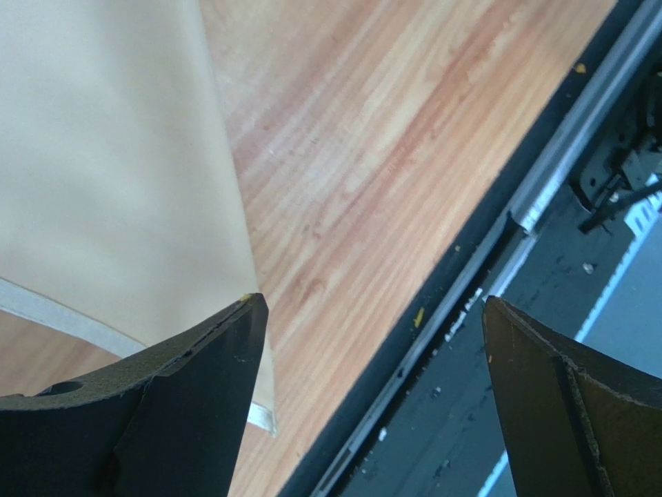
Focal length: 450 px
**Ranking point <505, 170> and the napkin at <63, 155> by distance from the camera, which comes out farther?**
point <505, 170>

**Estimate the camera's range to point <3, 152>.**
about 16.5 cm

**Which is the more faraway one, point <414, 46> or point <546, 457>?**
point <414, 46>

**Give an estimate of the distance between point <3, 152> and the napkin at <63, 155>.**
about 1.7 cm

**Quick one: depth of point <540, 334>?**
about 10.2 cm

**Distance of point <114, 448> from the lens?**
about 6.6 cm

**how far away is point <381, 313> from the camera in this shot**
about 25.1 cm

**Estimate the true distance between point <114, 448> and point <540, 334>.**
about 8.9 cm

